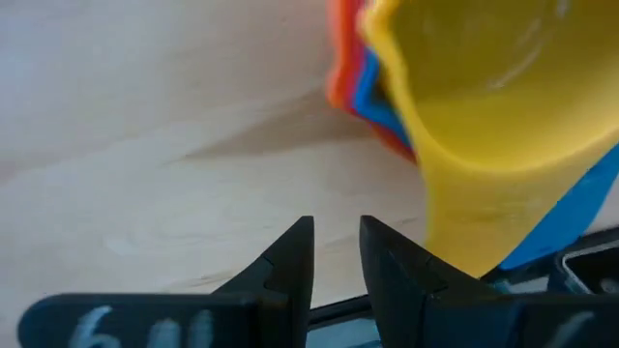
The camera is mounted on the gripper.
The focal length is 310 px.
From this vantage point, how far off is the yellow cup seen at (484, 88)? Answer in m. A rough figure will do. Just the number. 0.12
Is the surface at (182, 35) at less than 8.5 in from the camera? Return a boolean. true
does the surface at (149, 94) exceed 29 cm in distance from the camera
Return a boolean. false
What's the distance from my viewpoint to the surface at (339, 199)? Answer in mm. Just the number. 158
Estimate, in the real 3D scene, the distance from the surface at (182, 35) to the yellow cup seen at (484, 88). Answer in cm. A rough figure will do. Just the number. 12
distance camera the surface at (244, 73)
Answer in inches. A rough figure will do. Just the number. 5
